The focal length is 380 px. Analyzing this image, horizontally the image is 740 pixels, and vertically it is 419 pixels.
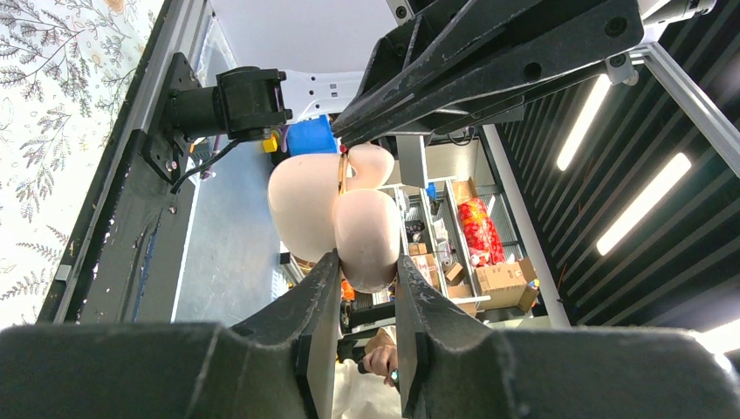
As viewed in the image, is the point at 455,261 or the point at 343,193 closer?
the point at 343,193

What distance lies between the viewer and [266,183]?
0.872 metres

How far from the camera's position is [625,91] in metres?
2.717

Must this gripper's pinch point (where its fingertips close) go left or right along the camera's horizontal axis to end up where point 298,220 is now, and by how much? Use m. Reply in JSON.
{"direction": "left", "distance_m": 0.024}

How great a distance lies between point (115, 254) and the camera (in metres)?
0.355

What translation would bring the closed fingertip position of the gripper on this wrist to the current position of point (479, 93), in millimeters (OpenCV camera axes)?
(45, -67, 0)

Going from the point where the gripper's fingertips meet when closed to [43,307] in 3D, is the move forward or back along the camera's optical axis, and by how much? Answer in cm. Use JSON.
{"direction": "forward", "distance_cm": 12.8}

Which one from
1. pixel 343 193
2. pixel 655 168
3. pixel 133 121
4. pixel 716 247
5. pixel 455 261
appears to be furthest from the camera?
pixel 455 261

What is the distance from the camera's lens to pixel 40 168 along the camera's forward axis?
289 millimetres

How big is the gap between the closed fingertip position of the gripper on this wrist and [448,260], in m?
4.120

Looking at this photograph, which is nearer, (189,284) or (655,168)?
(189,284)

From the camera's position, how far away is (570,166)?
3.569 meters

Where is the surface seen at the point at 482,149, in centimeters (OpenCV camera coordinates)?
(142.9, -82.6, 485.6)

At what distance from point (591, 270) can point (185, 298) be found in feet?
12.073

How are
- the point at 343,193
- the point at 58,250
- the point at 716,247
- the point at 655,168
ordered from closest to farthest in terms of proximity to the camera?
1. the point at 343,193
2. the point at 58,250
3. the point at 716,247
4. the point at 655,168

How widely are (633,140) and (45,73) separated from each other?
3.208 metres

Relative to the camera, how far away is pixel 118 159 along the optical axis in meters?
0.384

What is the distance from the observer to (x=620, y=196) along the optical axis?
2908mm

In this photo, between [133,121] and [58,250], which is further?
[133,121]

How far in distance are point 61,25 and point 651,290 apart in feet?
11.203

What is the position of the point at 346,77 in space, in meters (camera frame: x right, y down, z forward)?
(-0.033, -0.179, 0.491)

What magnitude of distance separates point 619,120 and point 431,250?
6.990 feet

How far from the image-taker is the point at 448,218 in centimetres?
438.8

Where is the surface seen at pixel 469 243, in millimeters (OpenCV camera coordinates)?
(1047, 328, 4043)

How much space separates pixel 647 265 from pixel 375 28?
114.19 inches

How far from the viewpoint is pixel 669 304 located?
2.561m

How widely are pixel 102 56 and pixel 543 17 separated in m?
0.421
